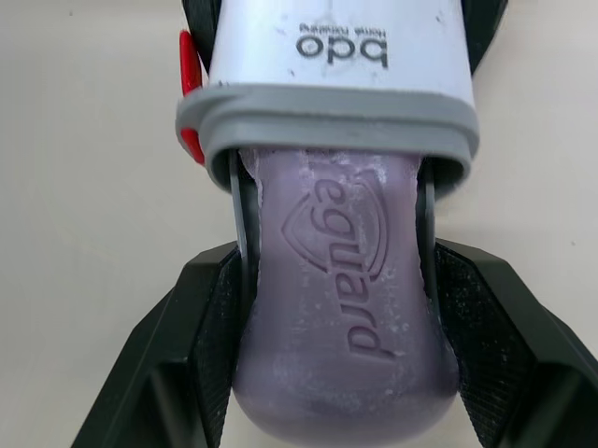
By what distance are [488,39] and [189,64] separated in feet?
0.255

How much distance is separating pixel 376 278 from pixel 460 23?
0.064 metres

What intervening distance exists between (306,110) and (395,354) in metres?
0.052

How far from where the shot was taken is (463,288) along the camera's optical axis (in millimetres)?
77

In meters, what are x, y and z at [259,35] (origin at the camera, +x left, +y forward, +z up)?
(0.009, 0.076, 0.040)

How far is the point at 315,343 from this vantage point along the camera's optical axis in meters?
0.071

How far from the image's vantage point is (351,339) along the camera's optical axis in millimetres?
71

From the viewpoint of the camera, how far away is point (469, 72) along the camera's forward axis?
0.082 meters

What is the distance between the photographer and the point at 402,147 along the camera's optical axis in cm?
7.5

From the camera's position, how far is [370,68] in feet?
0.253

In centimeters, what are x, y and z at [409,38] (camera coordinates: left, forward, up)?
(-2.4, 8.0, 4.1)

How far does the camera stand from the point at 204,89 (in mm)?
76

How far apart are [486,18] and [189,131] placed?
8.0 cm

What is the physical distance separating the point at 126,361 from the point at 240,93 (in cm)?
5.5

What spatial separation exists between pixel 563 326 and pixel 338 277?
39 millimetres

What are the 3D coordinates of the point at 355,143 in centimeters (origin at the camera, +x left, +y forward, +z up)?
(-1.1, 7.4, 1.7)

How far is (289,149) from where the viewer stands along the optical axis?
0.079 metres

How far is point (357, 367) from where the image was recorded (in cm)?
7.0
